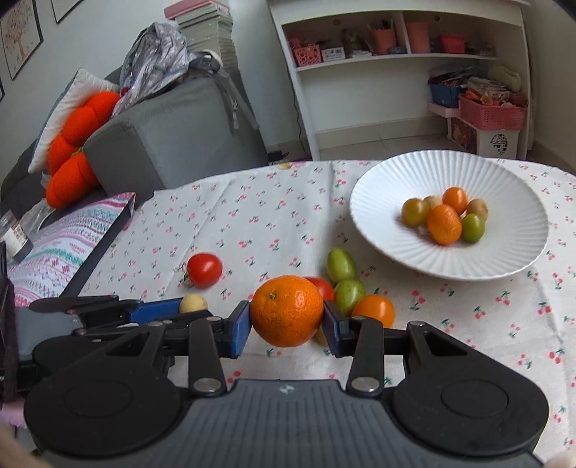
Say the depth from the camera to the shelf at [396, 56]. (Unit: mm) ~810 mm.
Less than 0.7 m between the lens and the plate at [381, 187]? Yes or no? Yes.
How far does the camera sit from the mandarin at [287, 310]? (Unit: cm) ~12.1 cm.
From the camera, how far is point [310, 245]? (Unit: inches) ~11.1 in.
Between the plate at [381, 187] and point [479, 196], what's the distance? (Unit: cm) ~12.1 cm.
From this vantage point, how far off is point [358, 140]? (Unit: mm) ~1255 mm.
